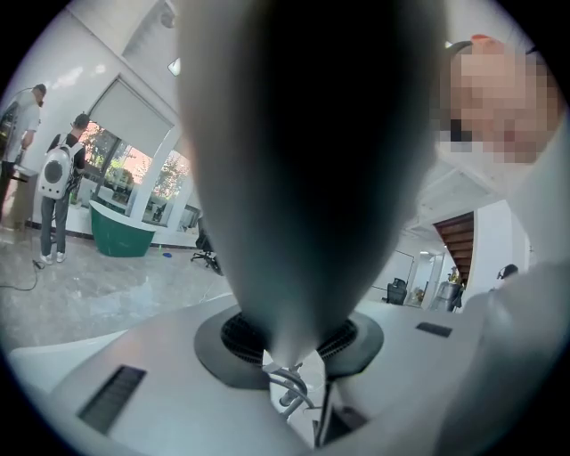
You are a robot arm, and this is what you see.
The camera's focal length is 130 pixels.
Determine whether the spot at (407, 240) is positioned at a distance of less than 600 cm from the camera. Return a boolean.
True

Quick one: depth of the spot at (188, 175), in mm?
Approx. 2781 mm.

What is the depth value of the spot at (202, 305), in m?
Approx. 0.770 m.

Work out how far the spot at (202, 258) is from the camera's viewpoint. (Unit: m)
Approx. 3.033 m.

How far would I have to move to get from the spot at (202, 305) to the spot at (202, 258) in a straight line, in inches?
Approx. 107.8 in.

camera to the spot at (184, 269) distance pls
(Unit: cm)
Approx. 215.5 cm.

